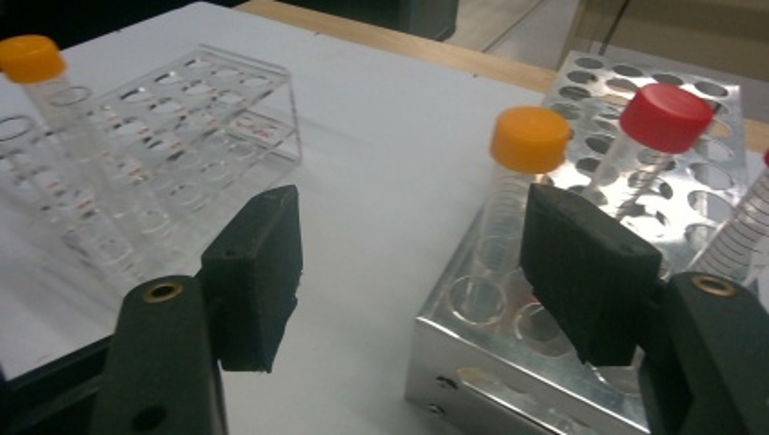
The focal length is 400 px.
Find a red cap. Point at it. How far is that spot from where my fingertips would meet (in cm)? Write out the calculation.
Where the fingertips would meet: pixel (415, 240), depth ≈ 11.2 cm
Red cap: pixel (666, 118), depth ≈ 10.6 cm
Ahead = object depth - fingertip depth = 10.6 - 11.2 = -0.6 cm
Right of the fingertips ≈ 6.8 cm
Down from the fingertips ≈ -3.3 cm
Straight-line distance = √(ahead² + right² + down²) = √((-0.6)² + 6.8² + (-3.3)²) = 7.6 cm
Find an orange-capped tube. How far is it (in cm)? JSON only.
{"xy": [532, 131], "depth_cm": 10.9}
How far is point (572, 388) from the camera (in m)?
0.113
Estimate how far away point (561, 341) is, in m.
0.124
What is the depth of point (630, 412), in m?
0.109
